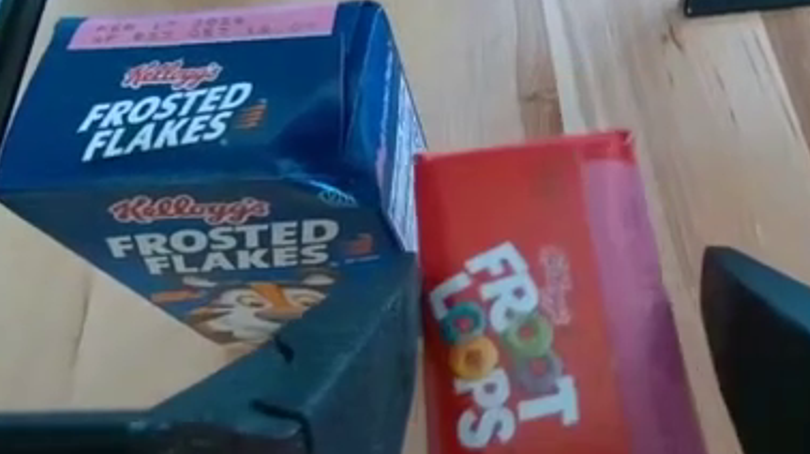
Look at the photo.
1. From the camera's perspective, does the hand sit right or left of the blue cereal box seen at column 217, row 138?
right
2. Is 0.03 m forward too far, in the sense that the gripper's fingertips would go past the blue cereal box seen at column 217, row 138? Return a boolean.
true
